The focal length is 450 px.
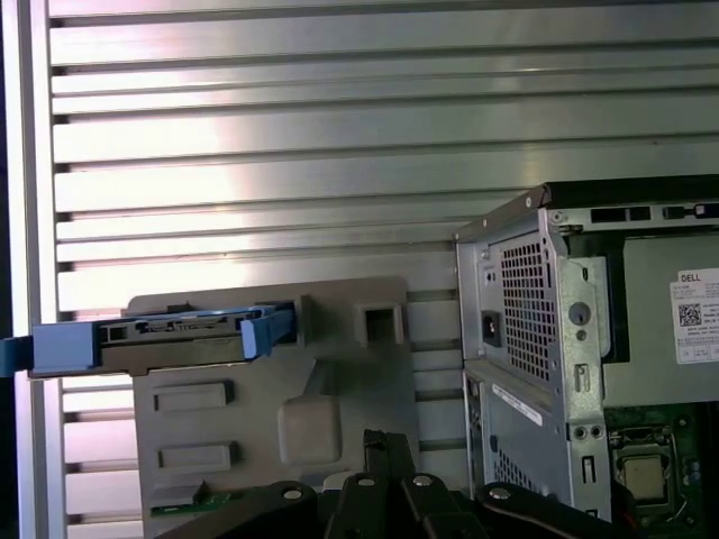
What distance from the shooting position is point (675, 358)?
7.88 inches

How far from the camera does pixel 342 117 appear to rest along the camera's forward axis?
36.1 centimetres

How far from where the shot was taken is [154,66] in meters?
0.359

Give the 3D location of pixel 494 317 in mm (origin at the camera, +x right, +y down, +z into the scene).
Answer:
(93, 29, 306)

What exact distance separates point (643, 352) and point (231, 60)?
1.158 ft

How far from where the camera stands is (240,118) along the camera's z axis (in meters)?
0.359

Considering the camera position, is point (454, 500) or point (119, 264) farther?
point (119, 264)

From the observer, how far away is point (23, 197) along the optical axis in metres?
0.352

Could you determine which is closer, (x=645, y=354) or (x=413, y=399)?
(x=645, y=354)

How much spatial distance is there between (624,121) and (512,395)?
0.882ft

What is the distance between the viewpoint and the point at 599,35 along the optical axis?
0.368m

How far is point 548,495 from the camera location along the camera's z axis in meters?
0.204

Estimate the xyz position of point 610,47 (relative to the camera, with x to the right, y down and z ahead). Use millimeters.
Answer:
(210, -191, 369)

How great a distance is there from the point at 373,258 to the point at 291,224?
0.072 metres

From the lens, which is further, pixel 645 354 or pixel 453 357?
pixel 453 357

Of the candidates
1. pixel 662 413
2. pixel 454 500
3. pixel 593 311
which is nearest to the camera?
pixel 454 500

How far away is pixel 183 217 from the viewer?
1.167 ft

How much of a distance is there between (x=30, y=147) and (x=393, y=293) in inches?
12.41

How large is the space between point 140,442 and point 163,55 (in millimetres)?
310

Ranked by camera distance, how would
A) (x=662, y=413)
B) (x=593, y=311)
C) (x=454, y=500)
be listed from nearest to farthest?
(x=454, y=500) → (x=593, y=311) → (x=662, y=413)

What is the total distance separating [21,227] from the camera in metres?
0.351

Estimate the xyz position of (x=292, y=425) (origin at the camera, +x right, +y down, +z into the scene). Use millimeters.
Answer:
(-32, 70, 208)

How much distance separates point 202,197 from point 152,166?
0.048 m
